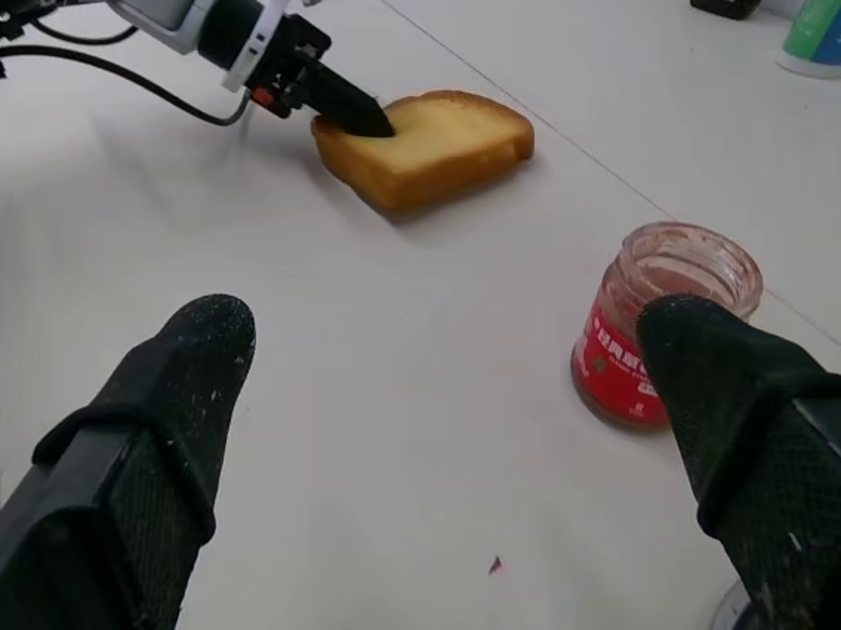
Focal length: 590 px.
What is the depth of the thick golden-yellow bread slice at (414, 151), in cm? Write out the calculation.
True span ≈ 14.3 cm
Edges: (332, 170), (530, 125)
Span in pixels = √((530 - 332)² + (170 - 125)²) = 203 px
Distance from the camera = focal length × true span / span in pixels = 590 × 14.3 / 203 = 41.6 cm
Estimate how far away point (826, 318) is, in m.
0.322
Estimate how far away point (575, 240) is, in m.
0.362
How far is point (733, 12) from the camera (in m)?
0.624
